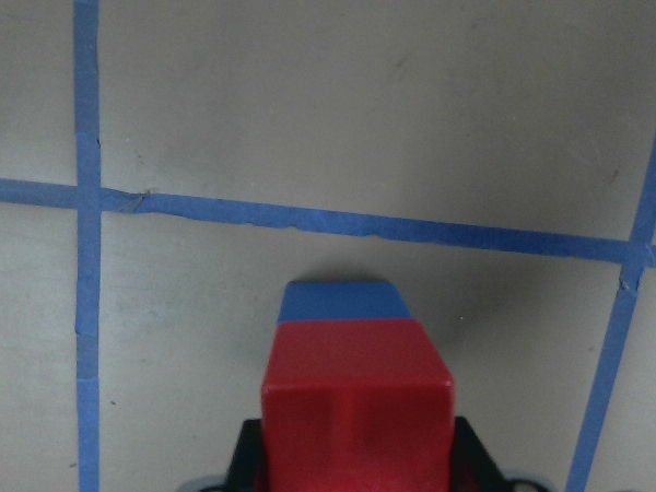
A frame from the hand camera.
end effector tip to the red block at (x=356, y=407) distance (centimeters) ... 3.4
